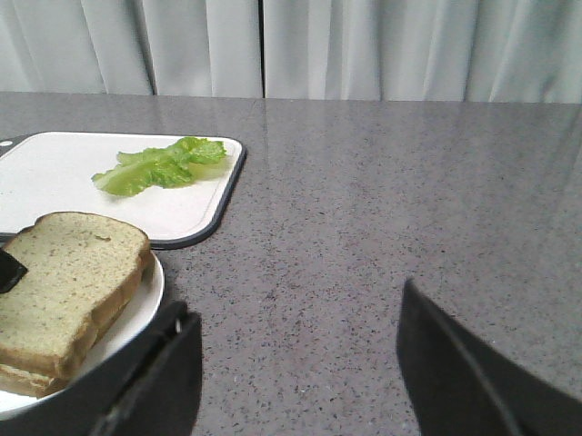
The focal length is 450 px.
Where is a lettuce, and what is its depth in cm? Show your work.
Location: (160, 167)
Endpoints: (93, 182), (225, 152)
Span in the image = √((225 - 93)² + (182 - 152)²) = 135 px
Real span ≈ 15.0 cm
Depth = focal length × real span / span in the image = 450 × 15.0 / 135 = 50.0 cm
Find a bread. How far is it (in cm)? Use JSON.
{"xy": [85, 261], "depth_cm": 35.0}
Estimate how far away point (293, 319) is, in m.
0.349
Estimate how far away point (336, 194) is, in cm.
50.8
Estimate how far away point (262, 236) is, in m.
0.441
